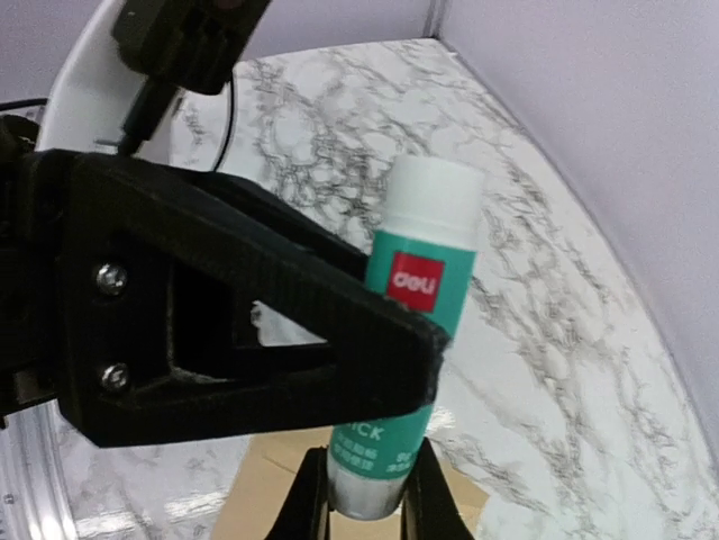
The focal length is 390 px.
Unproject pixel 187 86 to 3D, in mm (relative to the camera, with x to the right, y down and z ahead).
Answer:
(-44, -49, 90)

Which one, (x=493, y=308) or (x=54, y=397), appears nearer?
(x=54, y=397)

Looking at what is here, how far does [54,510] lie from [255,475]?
8.44 inches

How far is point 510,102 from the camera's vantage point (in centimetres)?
58.7

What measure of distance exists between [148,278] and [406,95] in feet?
1.878

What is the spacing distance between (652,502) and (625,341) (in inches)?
8.09

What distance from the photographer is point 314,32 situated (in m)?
0.628

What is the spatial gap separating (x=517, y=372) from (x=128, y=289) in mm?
381

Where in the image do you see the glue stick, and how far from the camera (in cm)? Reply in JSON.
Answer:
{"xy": [422, 266], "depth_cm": 6.0}

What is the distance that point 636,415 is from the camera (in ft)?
1.146

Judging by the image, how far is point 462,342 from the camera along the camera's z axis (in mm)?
375

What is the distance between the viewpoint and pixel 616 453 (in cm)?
32.7

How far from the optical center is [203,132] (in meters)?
0.479

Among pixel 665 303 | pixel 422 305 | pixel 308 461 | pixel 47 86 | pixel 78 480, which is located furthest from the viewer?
pixel 47 86

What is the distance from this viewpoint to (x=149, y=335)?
0.241 ft

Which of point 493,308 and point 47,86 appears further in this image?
point 47,86

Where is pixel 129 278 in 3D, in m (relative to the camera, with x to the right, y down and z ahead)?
(-0.043, 0.002, 0.068)

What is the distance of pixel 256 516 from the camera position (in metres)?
0.276
